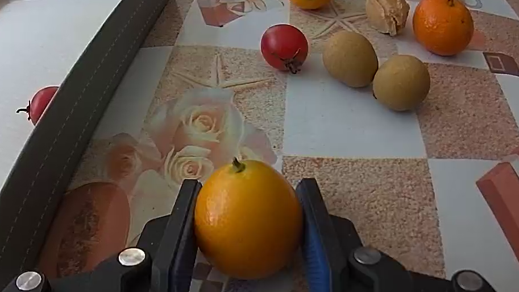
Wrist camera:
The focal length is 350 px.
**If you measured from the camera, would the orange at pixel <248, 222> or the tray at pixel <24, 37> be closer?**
the orange

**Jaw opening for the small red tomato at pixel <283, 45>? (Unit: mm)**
23 mm

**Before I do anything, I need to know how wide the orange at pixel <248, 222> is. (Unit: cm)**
3.1 cm

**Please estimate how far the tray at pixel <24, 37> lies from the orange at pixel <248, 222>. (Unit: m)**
0.213 m

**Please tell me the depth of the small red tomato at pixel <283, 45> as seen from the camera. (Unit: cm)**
16.4 cm

